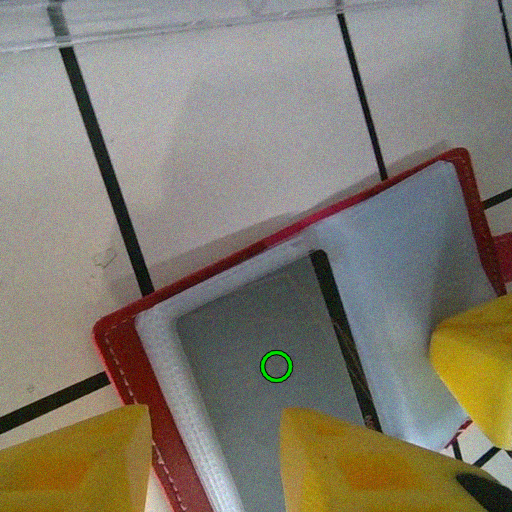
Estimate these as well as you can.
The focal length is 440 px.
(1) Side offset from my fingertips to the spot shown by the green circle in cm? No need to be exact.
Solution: 2 cm right
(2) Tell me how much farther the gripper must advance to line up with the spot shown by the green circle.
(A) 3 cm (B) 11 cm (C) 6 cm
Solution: A
